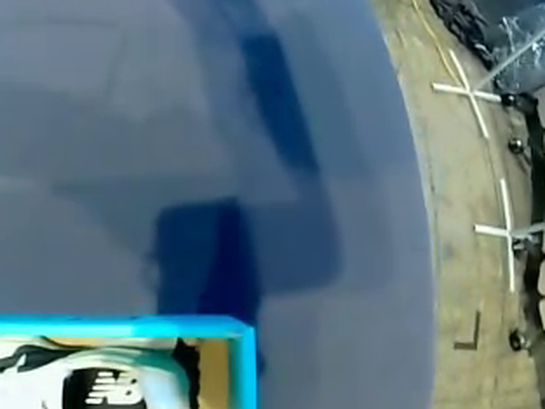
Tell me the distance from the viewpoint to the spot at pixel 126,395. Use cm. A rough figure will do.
27 centimetres
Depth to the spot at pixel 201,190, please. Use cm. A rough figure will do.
38 centimetres
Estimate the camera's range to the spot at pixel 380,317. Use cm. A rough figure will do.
37 centimetres
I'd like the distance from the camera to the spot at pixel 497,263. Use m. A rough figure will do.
1.33 metres
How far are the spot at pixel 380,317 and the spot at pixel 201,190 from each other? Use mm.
232 millimetres
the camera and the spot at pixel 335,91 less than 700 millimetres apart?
yes
